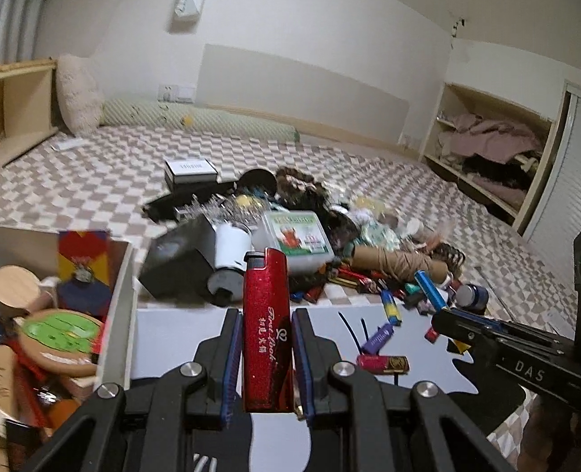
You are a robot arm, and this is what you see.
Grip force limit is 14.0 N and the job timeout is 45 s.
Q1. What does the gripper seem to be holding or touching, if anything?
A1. A dark red item with pale writing

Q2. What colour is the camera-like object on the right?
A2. The camera-like object on the right is black.

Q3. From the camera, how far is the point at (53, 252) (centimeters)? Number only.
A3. 22.1

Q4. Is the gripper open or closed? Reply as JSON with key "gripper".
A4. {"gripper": "open"}

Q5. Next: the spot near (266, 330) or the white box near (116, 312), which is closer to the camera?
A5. spot near (266, 330)

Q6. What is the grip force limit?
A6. The grip force limit is 14.0 N.

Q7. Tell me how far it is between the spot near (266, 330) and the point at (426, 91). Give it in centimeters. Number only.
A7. 179.6

